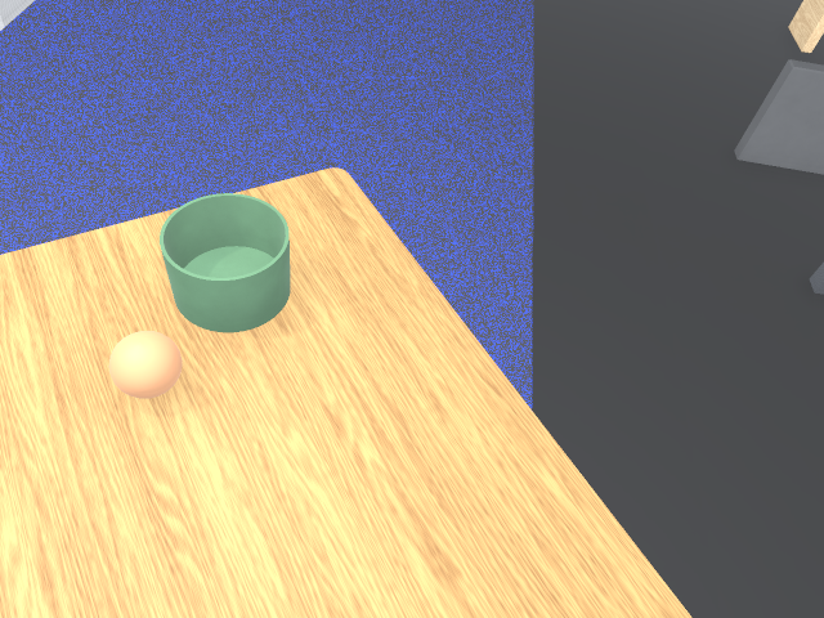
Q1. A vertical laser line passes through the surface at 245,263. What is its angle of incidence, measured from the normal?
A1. 0°

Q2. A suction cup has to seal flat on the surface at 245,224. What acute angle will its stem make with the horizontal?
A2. 0°

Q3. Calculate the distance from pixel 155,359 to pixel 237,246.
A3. 18.7 centimeters

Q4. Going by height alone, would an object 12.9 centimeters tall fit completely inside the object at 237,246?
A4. No

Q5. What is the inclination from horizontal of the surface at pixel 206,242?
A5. 89°

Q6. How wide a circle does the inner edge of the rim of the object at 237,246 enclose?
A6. 10.7 centimeters

